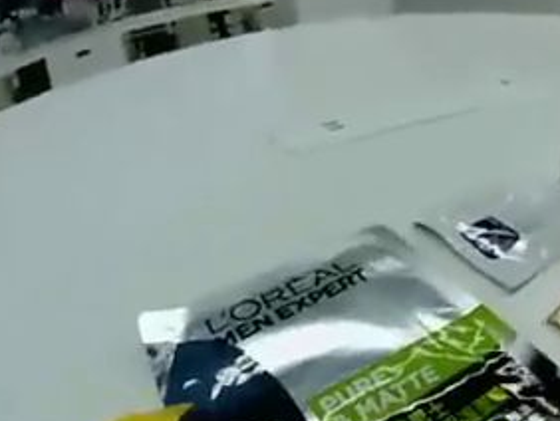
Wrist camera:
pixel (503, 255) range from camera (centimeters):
16.8
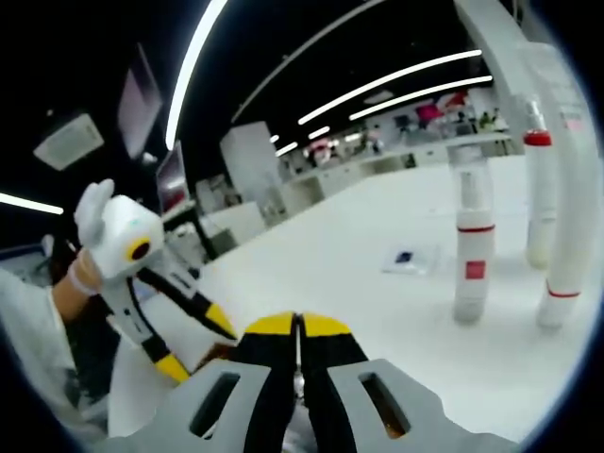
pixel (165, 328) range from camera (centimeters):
25.3
